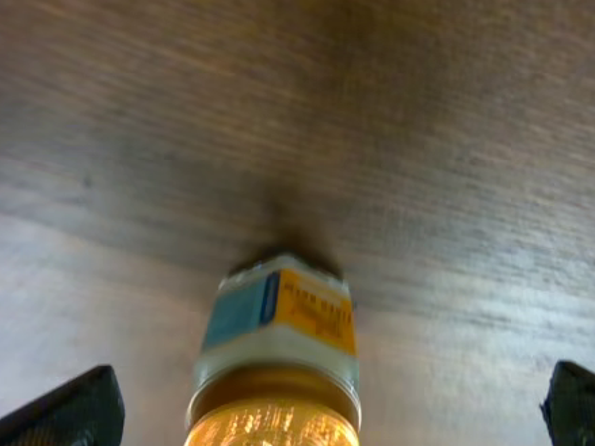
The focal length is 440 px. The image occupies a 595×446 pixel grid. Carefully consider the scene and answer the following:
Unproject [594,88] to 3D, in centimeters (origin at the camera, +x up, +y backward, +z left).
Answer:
(3.3, -10.3, -7.4)

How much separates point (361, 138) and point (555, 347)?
4.10 inches

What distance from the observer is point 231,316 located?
115 millimetres

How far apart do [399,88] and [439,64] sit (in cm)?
1.1

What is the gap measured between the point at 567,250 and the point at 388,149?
0.214 feet

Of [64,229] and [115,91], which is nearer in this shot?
[115,91]

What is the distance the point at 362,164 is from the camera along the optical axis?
0.378ft

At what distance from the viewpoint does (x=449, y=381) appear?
0.509 ft

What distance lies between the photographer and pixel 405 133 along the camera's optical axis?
0.111 m

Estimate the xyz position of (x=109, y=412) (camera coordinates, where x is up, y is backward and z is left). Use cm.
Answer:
(-3.9, -9.4, 3.9)

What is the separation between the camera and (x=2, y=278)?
0.139 metres

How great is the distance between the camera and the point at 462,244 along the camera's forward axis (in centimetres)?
12.6

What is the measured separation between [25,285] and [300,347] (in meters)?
0.094

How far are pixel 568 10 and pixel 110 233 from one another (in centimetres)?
13.0

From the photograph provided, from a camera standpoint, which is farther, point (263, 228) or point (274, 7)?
point (263, 228)

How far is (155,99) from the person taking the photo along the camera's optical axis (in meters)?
0.110

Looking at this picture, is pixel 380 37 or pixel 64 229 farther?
pixel 64 229

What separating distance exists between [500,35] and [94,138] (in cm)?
10.2

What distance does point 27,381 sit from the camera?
162mm

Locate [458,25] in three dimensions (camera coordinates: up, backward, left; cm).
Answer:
(4.5, -9.8, -3.7)

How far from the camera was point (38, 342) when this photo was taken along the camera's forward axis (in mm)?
152
